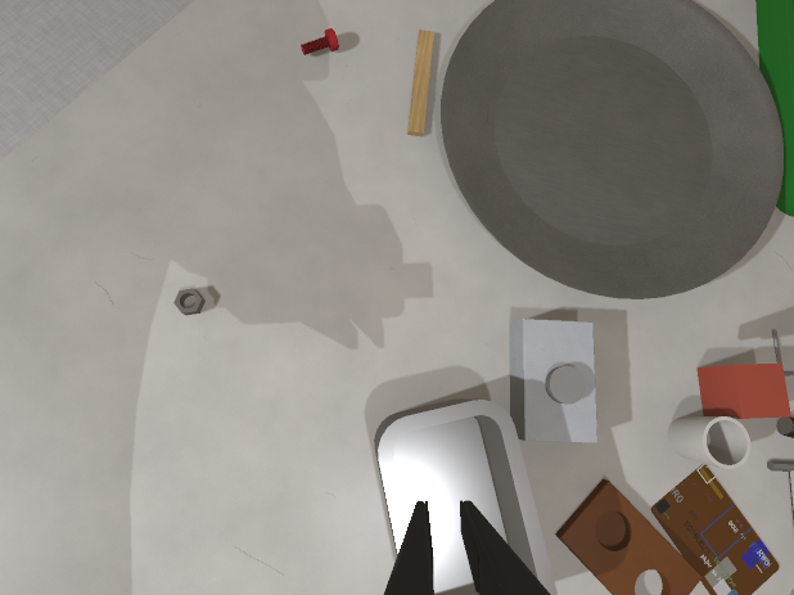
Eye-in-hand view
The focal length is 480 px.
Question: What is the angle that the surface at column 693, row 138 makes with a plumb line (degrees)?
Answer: 90

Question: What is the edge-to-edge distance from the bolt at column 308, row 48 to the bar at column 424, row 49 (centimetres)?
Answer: 6.0

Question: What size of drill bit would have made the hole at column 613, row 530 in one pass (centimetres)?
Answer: 2.6

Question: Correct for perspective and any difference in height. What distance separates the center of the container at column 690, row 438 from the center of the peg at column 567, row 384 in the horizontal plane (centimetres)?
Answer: 11.0

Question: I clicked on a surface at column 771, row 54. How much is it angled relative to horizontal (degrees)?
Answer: 90

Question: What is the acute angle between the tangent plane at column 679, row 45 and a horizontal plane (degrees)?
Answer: 21

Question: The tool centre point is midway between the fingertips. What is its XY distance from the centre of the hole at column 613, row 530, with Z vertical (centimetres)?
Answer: 15.5

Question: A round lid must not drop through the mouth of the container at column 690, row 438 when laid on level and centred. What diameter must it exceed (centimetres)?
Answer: 2.8

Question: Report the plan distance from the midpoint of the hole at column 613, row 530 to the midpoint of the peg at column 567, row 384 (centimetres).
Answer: 10.4

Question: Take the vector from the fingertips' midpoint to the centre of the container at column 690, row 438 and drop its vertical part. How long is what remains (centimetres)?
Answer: 21.1

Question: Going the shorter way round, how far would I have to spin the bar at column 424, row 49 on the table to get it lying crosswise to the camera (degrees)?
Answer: 84

